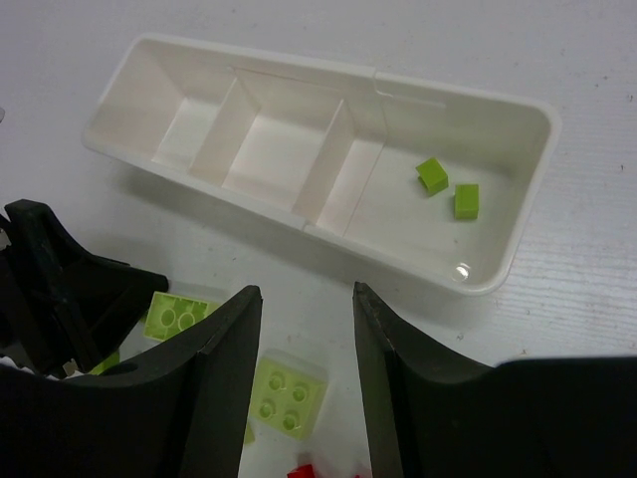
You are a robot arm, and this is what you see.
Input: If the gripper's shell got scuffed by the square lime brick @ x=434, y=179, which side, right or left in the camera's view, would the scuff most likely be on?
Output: right
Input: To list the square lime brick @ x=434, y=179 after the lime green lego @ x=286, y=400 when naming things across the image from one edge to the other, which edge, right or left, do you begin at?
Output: left
